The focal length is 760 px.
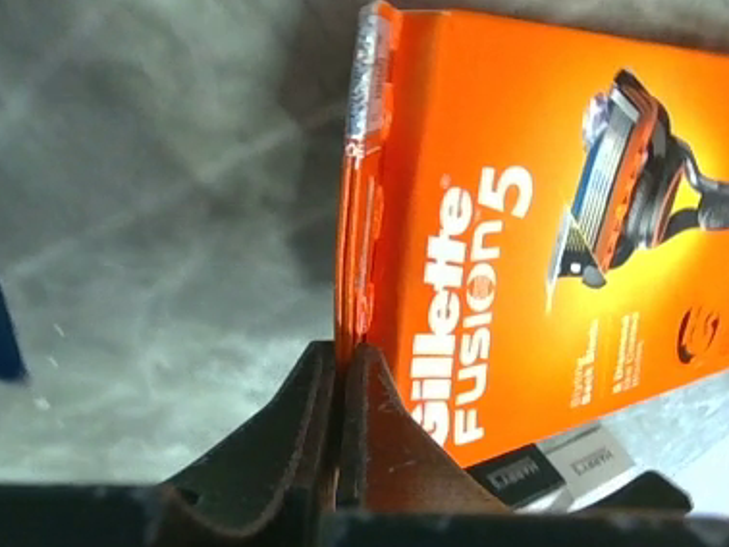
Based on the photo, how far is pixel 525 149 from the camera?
0.159 meters

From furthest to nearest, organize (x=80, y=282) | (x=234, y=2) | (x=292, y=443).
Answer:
(x=80, y=282)
(x=234, y=2)
(x=292, y=443)

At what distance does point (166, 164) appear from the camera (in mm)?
154

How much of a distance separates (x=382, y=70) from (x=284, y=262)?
0.070 metres

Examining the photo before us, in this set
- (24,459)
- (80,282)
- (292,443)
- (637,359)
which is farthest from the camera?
(637,359)

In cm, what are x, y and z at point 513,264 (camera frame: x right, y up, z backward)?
(3.3, 0.2, -16.8)

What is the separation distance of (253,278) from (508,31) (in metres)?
0.088

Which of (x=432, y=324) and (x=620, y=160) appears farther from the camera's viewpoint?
(x=620, y=160)

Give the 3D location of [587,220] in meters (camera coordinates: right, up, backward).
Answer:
(0.054, 0.013, -0.181)

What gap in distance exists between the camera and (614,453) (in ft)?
1.524

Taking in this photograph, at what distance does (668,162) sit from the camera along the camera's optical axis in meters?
0.196

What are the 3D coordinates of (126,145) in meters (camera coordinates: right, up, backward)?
(-0.046, 0.025, -0.145)

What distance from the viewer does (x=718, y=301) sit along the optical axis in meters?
0.242

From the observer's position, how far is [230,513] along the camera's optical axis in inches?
2.77

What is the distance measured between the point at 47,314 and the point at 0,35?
0.067 m

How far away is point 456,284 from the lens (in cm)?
15.7

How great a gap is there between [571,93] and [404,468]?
10.8cm

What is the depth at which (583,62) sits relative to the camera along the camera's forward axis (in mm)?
162

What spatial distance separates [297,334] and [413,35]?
0.107 meters

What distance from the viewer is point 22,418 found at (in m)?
0.185

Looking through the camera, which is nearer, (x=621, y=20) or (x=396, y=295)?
(x=396, y=295)

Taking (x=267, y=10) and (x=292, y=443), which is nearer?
(x=292, y=443)

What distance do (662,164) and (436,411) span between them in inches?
3.55
